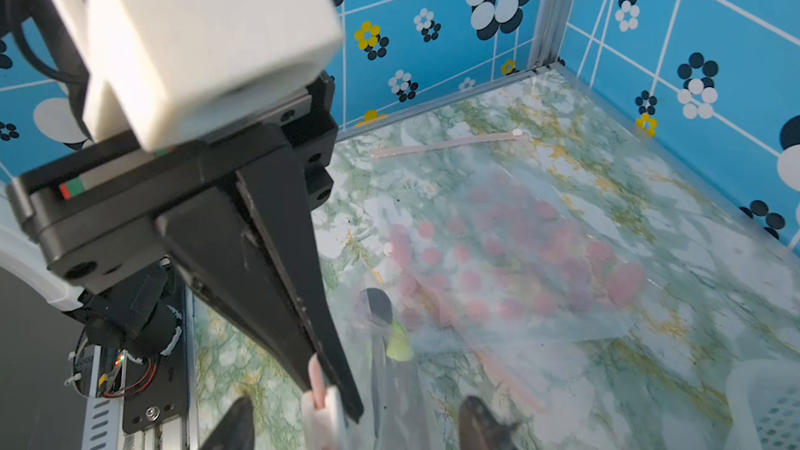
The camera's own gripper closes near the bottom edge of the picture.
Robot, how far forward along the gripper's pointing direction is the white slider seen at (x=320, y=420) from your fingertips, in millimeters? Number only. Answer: 16
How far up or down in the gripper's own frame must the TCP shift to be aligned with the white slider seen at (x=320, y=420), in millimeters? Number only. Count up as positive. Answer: -23
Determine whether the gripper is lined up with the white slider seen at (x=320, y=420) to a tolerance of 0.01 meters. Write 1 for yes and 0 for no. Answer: 0
